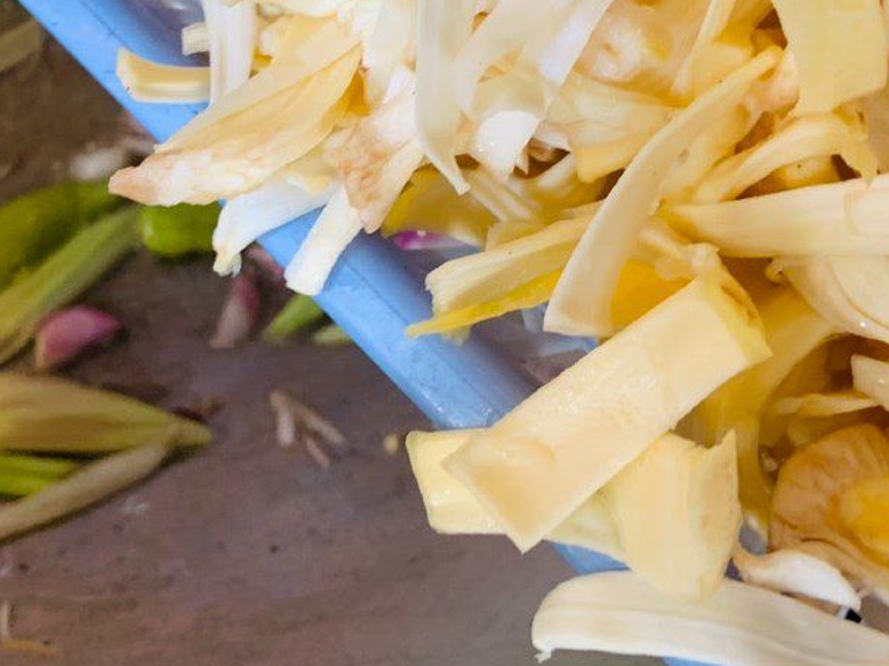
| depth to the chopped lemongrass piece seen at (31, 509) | 406mm |
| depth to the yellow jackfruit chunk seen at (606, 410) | 282mm |
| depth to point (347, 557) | 403mm |
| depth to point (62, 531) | 407mm |
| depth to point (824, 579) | 280mm |
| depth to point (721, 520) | 276mm |
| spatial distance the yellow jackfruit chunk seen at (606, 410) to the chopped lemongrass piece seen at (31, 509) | 168mm |
